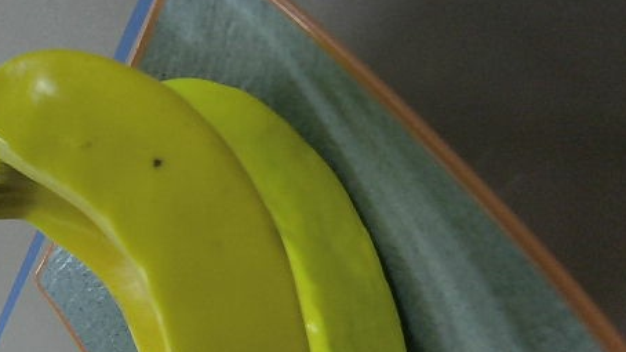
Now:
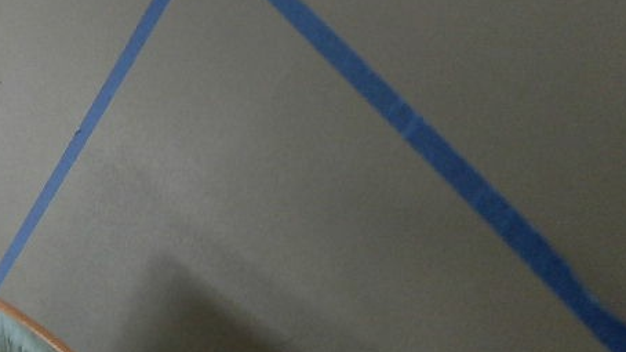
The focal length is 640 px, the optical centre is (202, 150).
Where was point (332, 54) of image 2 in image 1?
out of view
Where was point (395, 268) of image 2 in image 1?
out of view
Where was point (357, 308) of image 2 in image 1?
out of view
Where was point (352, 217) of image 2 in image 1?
out of view
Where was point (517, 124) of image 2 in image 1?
out of view
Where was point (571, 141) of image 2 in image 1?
out of view
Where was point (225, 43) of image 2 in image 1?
out of view
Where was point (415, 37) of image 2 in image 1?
out of view
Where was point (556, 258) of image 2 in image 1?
out of view
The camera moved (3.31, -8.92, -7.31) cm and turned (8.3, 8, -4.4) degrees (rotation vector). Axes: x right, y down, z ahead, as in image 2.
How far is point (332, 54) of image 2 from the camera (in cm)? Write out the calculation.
In image 1: out of view, so can't triangulate
Estimated depth ≈ 25.9 cm
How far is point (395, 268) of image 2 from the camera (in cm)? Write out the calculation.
In image 1: out of view, so can't triangulate
Estimated depth ≈ 24.5 cm
